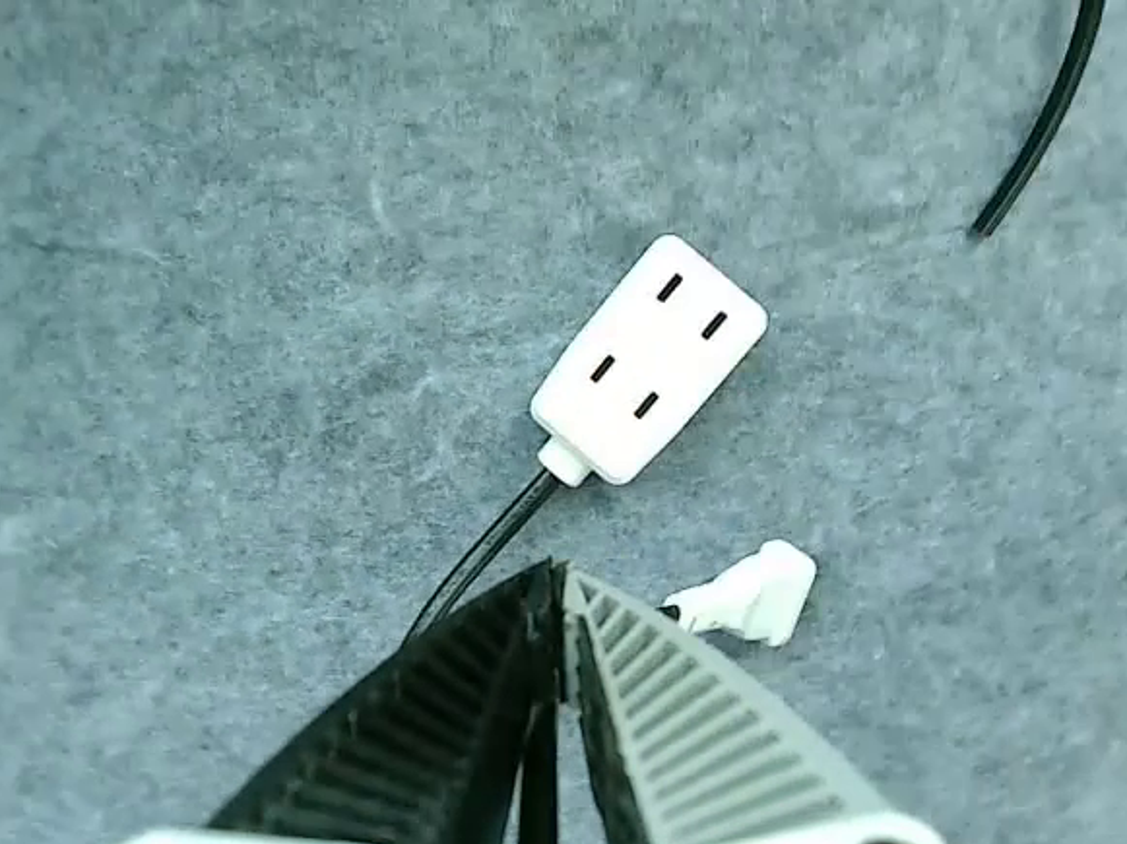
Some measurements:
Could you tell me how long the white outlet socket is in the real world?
Approx. 58 mm
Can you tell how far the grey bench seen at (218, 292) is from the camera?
Approx. 198 mm
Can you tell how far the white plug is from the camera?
Approx. 212 mm
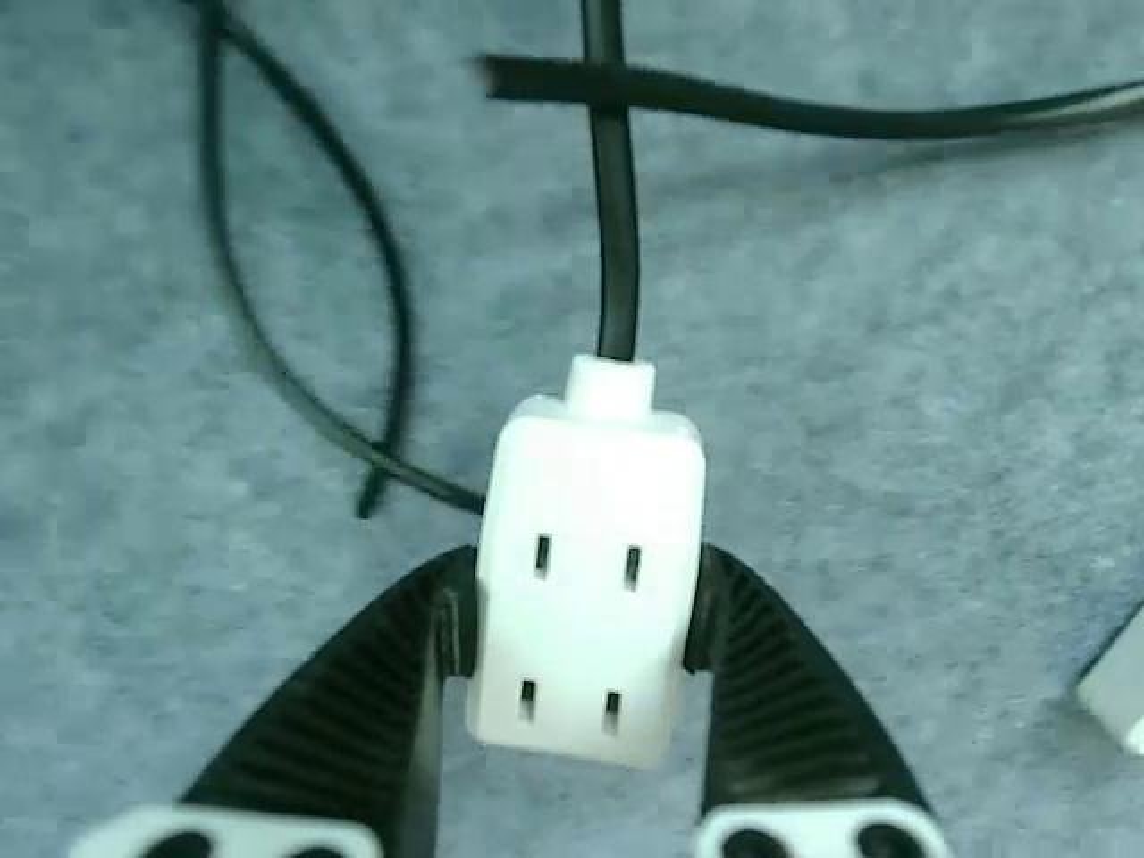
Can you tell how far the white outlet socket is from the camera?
Approx. 110 mm
